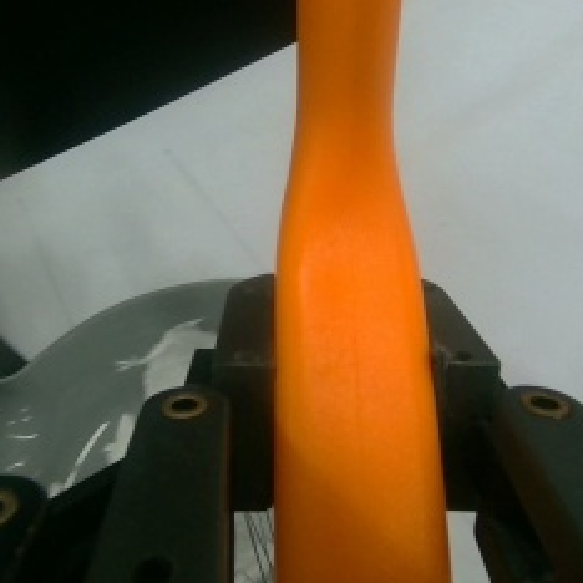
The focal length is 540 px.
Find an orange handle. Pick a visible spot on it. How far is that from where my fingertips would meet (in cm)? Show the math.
Where the fingertips would meet: at (326, 320), depth ≈ 11.2 cm
Orange handle: at (360, 492), depth ≈ 6.9 cm
Forward = object depth - fingertip depth = 6.9 - 11.2 = -4.3 cm
Right of the fingertips ≈ 0.1 cm
Down from the fingertips ≈ 1.9 cm
Total distance = sqrt(forward^2 + right^2 + down^2) = sqrt((-4.3)^2 + 0.1^2 + 1.9^2) = 4.7 cm
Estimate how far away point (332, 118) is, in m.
0.092
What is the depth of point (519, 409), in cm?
7.0
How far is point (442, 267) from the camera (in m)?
0.242
